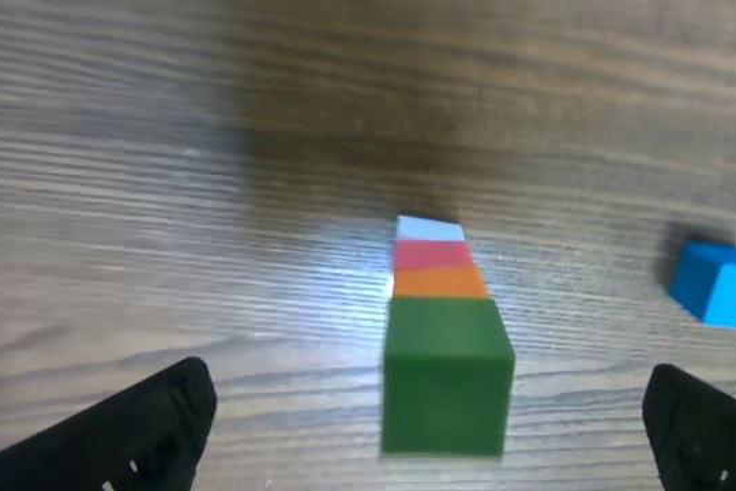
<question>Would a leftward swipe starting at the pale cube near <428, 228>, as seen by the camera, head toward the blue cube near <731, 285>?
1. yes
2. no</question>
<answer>2</answer>
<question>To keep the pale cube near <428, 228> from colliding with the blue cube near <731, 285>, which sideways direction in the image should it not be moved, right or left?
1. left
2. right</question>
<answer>2</answer>
